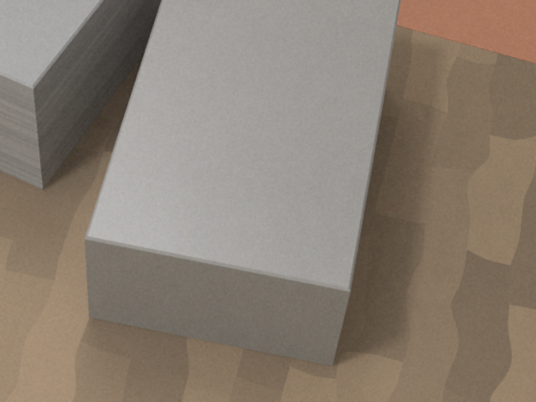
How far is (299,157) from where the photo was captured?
0.449 metres

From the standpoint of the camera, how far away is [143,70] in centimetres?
46.6

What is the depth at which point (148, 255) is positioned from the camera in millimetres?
425

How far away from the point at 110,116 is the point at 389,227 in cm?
11.5

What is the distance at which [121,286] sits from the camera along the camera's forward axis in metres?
0.442

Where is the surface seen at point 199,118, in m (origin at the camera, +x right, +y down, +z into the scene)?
(-0.023, -0.028, 0.455)

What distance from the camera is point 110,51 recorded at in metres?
0.499

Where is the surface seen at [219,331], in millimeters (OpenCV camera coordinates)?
(-16, 44, 454)

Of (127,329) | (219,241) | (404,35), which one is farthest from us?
(404,35)

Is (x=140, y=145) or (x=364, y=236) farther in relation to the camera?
(x=364, y=236)

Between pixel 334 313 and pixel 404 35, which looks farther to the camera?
pixel 404 35

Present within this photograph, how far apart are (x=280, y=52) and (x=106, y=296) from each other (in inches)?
4.18

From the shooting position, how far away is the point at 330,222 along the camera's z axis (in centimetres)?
43.4

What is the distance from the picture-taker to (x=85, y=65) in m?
0.482

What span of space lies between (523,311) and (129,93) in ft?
0.566

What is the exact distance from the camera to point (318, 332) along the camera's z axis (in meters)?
0.443

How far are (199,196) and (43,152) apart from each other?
0.073 metres
